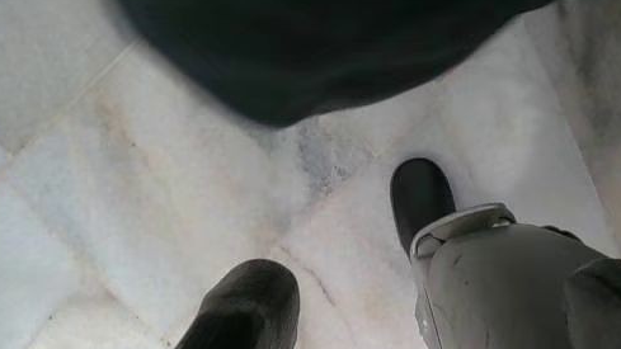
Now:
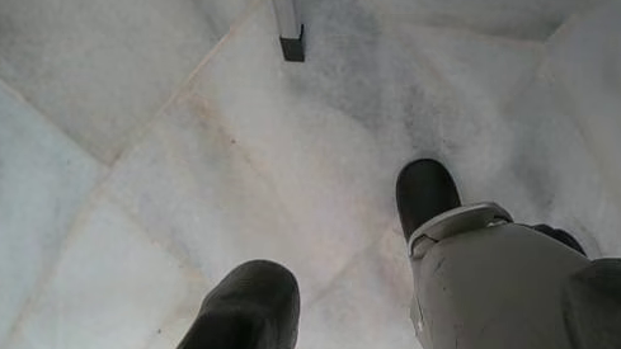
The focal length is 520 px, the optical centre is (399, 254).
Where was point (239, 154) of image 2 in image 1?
[138, 157]
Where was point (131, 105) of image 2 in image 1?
[38, 99]
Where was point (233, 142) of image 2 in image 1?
[133, 145]
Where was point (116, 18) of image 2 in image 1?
[29, 14]
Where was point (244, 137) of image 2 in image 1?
[144, 142]
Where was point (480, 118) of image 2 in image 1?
[371, 149]
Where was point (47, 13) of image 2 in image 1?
out of view
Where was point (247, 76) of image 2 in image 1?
[150, 84]
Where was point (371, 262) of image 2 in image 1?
hidden
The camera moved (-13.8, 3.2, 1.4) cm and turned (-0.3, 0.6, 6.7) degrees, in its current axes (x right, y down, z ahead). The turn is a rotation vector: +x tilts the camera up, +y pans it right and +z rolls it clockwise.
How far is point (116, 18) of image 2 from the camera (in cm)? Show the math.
Match in image 1: (29, 14)
Lens distortion: small
Without the rotation = (29, 14) rotated by (0.3, -0.6, -6.7) degrees = (-6, 54)
Disparity in x = -6 - 116 = -122 px
Pixels from centre = -6 - 399 = -405 px
Depth = (focal length * move right - pixels from centre * move ahead) / disparity = (520 * (-13.8) - (-405) * 1.4) / (-122) = (-7176 - (-567)) / (-122) = -6609 / (-122) = 54.2 cm
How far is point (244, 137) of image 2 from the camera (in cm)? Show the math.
Match in image 1: (144, 142)
Lens distortion: small
Without the rotation = (144, 142) rotated by (0.3, -0.6, -6.7) degrees = (125, 170)
Disparity in x = 125 - 244 = -119 px
Pixels from centre = 125 - 399 = -274 px
Depth = (focal length * move right - pixels from centre * move ahead) / disparity = (520 * (-13.8) - (-274) * 1.4) / (-119) = (-7176 - (-383.6)) / (-119) = -6792.4 / (-119) = 57.1 cm
